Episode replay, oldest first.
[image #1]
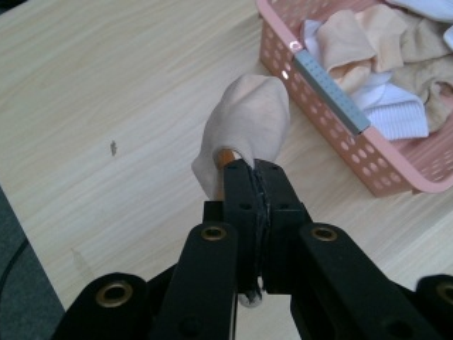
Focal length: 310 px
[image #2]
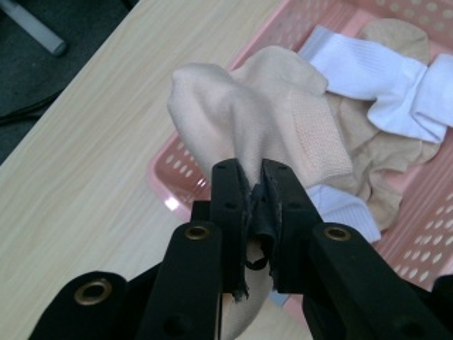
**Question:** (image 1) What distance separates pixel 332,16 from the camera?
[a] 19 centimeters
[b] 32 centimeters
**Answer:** [b]

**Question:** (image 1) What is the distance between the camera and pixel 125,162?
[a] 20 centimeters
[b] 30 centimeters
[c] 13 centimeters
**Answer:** [b]

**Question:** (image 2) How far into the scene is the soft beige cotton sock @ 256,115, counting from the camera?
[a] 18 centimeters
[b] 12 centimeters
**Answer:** [b]

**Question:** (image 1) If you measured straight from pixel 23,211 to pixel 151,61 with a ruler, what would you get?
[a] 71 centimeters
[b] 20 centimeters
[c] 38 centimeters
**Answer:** [b]

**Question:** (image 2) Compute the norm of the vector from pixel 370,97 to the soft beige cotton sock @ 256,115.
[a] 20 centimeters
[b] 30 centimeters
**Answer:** [a]

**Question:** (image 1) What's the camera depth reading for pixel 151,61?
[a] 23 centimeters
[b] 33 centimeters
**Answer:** [b]

